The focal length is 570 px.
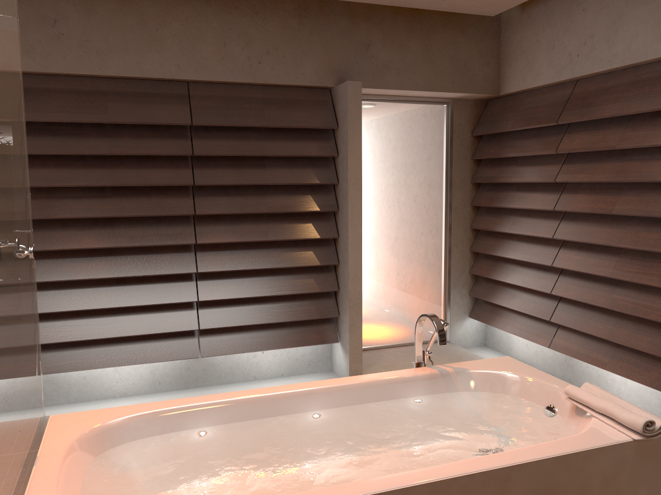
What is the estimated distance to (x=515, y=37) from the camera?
13.8 ft

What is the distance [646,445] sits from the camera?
1.88m

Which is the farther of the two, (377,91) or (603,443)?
(377,91)

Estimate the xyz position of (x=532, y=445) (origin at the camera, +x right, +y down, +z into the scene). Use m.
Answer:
(0.71, 0.69, 2.01)

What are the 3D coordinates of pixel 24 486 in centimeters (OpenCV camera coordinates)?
(-88, 69, 164)

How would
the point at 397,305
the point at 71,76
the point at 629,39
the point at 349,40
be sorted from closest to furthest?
the point at 629,39, the point at 71,76, the point at 349,40, the point at 397,305

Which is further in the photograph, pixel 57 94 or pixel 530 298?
pixel 530 298

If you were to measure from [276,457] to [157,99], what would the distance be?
98.9 inches

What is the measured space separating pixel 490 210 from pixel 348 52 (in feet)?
5.57

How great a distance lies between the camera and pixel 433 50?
420 cm

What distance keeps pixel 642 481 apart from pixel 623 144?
6.69 feet

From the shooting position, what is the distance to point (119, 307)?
3.58 meters

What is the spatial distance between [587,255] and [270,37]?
8.17 feet

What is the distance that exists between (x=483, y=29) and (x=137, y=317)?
128 inches

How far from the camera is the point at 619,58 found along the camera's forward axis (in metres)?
3.35

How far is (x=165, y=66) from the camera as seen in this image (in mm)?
3589

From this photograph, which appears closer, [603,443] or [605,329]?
[603,443]

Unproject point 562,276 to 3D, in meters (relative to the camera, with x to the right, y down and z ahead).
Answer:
(1.56, 0.19, 3.86)

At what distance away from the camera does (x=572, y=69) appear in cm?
370

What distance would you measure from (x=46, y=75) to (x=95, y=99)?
0.32 metres

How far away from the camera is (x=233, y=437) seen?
209 cm

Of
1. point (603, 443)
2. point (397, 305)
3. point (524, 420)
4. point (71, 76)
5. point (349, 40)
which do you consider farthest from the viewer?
point (397, 305)

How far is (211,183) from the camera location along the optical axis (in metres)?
3.68
